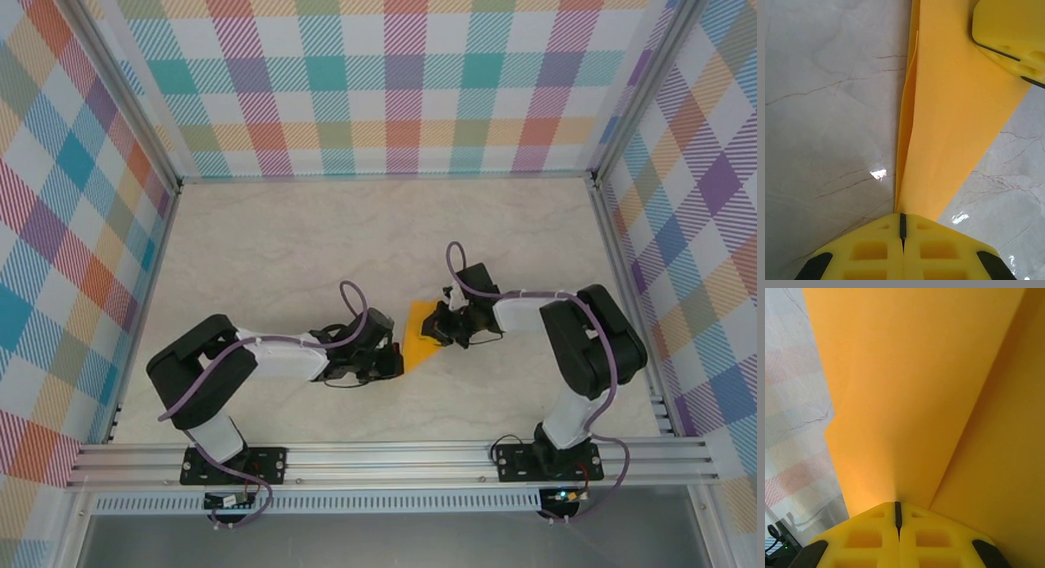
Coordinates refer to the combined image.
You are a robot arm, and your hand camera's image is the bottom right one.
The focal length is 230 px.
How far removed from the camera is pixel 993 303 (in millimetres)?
42

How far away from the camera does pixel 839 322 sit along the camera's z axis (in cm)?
7.2

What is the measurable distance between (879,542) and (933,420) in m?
0.041

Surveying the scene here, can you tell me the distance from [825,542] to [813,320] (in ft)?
0.243

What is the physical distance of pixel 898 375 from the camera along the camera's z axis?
6.4 cm

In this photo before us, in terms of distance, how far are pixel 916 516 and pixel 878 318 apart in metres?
0.063

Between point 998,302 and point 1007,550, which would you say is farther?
point 1007,550

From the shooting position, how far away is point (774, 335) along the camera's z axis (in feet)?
0.369

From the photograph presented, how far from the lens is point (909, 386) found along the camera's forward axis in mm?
63

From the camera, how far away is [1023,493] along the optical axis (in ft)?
0.180

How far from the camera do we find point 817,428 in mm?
123

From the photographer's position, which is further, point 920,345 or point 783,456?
point 783,456

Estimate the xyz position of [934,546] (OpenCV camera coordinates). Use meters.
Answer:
(0.009, 0.037, 0.071)

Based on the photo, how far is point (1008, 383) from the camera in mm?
46

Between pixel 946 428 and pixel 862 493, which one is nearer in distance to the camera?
pixel 946 428

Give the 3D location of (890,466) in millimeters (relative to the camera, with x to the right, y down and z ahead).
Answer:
(-5, 14, 85)

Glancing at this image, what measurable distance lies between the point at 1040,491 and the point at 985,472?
0.041 ft
